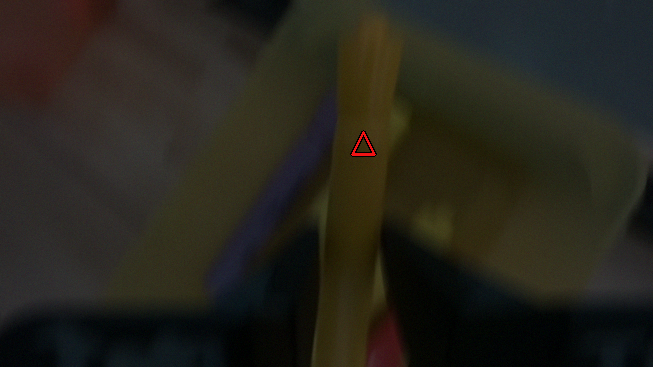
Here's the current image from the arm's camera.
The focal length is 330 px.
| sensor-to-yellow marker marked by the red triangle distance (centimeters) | 9.3 |
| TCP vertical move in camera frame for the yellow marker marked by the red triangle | up |
